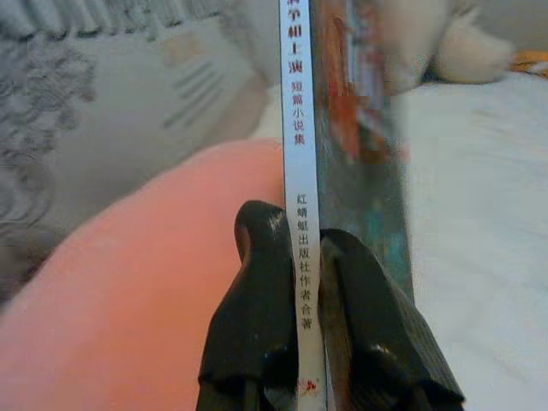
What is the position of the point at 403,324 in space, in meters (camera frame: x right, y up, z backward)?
(0.023, -0.021, -0.062)

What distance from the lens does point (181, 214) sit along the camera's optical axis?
0.218 metres

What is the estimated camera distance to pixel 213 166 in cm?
27.4

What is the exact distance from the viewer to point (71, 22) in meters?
0.363

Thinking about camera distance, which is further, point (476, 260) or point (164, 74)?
point (164, 74)

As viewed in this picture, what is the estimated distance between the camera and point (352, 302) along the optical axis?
65 mm

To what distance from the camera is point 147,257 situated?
0.623 feet

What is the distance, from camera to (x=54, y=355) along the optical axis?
0.155 metres

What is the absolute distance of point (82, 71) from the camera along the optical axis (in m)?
0.363

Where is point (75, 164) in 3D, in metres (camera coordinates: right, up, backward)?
(-0.192, 0.039, -0.334)

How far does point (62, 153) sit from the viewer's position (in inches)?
12.67

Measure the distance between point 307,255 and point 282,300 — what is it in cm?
2.4

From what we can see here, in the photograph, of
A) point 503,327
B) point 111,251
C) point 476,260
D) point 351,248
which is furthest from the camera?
point 476,260

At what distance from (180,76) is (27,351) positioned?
50.3 centimetres

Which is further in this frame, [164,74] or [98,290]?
[164,74]

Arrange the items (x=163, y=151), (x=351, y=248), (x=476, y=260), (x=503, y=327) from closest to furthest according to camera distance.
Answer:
(x=351, y=248), (x=503, y=327), (x=476, y=260), (x=163, y=151)

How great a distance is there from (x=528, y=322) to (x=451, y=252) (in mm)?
100

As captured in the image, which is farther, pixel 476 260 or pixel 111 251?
pixel 476 260

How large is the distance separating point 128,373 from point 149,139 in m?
0.368

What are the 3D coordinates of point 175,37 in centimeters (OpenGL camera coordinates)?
(-17.0, 28.6, -59.1)

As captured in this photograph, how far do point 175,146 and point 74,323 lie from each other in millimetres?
388

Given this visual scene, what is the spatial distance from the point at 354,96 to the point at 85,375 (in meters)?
0.169

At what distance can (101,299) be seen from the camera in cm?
17.1
